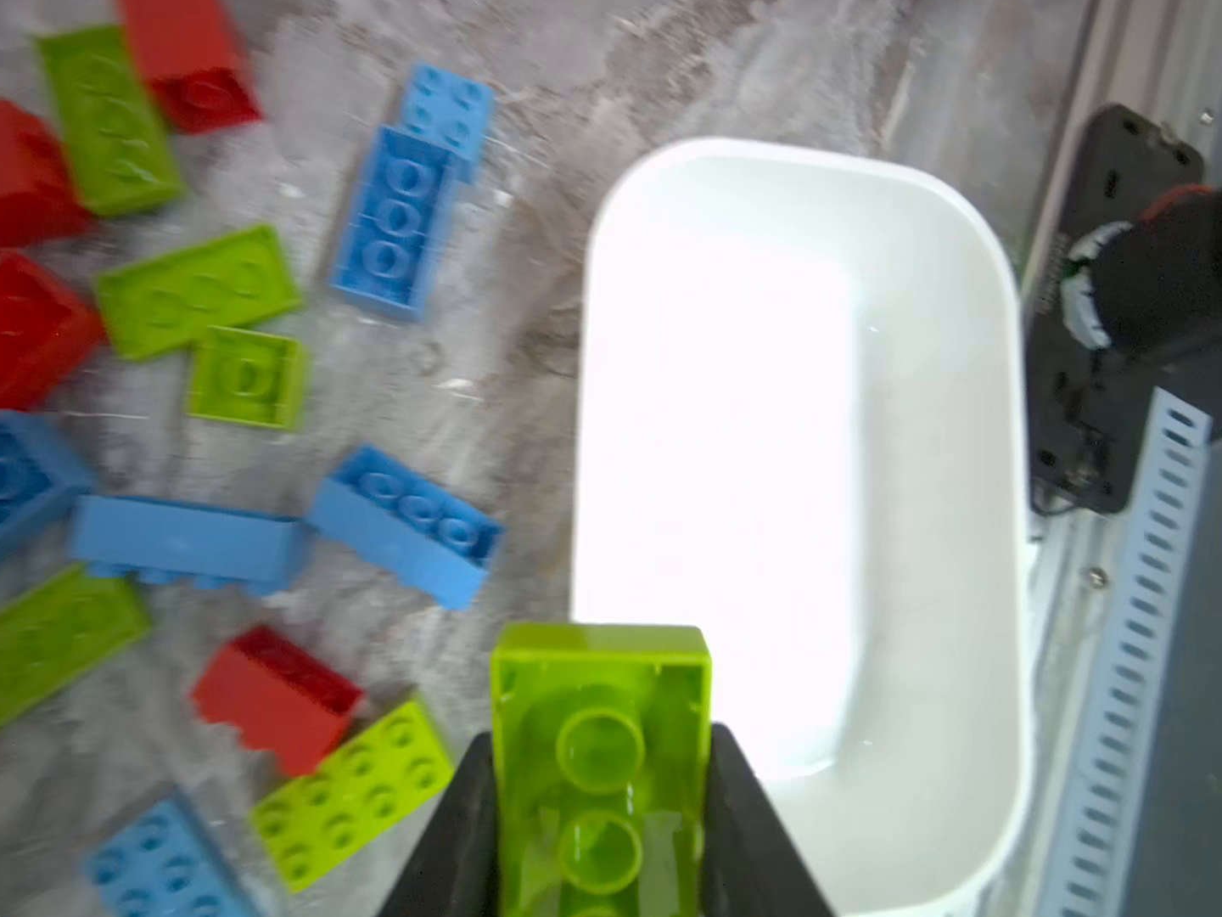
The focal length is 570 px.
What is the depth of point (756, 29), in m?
0.281
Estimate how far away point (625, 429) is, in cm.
24.8
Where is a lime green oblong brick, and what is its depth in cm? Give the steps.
Position in the image: (57, 633)
Endpoints: (5, 608), (57, 691)
Size in pixels = sqrt((57 - 5)^2 + (691 - 608)^2) = 98 px
Real size: about 3.2 cm
Depth = focal length * real size / size in pixels = 570 * 3.2 / 98 = 18.6 cm
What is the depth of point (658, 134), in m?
0.266
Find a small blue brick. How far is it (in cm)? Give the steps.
Position in the image: (407, 523)
Endpoints: (327, 478), (488, 574)
Size in pixels = sqrt((488 - 327)^2 + (574 - 478)^2) = 187 px
Real size: about 6.3 cm
Depth = focal length * real size / size in pixels = 570 * 6.3 / 187 = 19.2 cm
